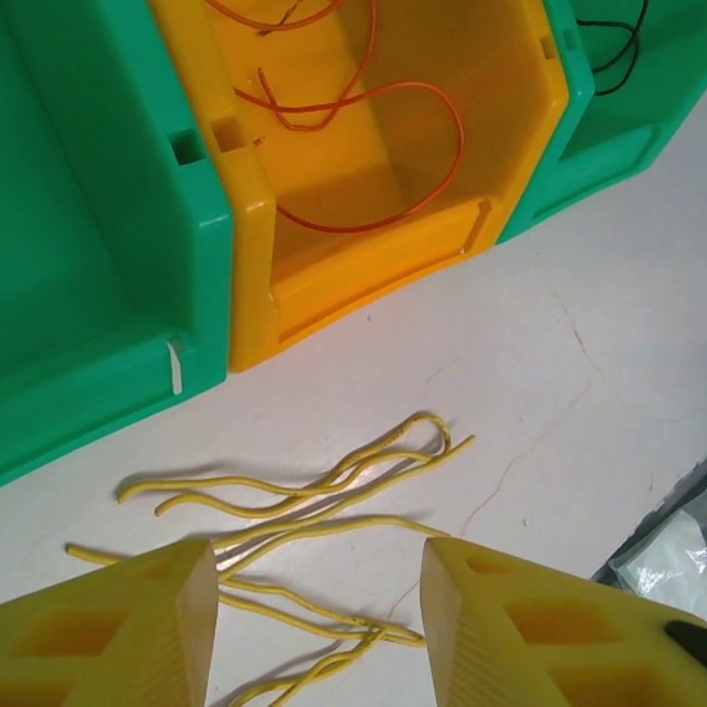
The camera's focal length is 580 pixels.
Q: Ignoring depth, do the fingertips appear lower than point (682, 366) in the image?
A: Yes.
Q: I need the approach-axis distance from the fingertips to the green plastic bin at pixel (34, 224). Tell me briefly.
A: About 10.3 cm along the axis.
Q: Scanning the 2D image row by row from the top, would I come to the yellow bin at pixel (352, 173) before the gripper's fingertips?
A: Yes.
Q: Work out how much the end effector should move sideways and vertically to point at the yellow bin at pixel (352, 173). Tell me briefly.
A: Slide 1.5 cm to the right and 3.7 cm up.
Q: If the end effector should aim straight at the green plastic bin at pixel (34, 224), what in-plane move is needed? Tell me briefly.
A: You'd go 8.5 cm to the left and 3.2 cm up.
